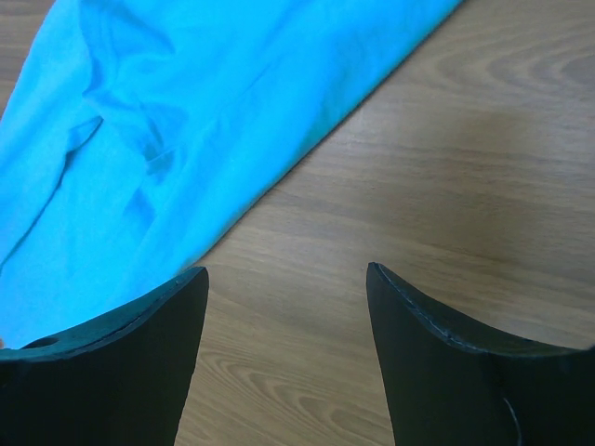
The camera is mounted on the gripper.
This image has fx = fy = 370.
What is the depth value of the surface at column 514, row 28? Measure in m. Digits only.
Answer:
0.158
Is the surface at column 211, row 13 more in the foreground than the surface at column 420, row 47? Return a boolean.
Answer:
False
What distance separates the surface at column 264, row 312 from the camera? Measure in m. Digits only.
Answer:
0.250
So how far is the surface at column 24, row 186 from the surface at column 492, row 37? Measure in m. Digits only.
Answer:
0.403
Verify: the surface at column 492, row 37 has smaller depth from the camera than the surface at column 244, row 17. Return a boolean.
Answer:
True
Find the depth of the surface at column 24, row 186. Measure in m. Digits only.
Answer:
0.352
Estimate the real-world distance between the surface at column 420, row 47 and the surface at column 244, row 17. Measure in m. Digits only.
Answer:
0.101
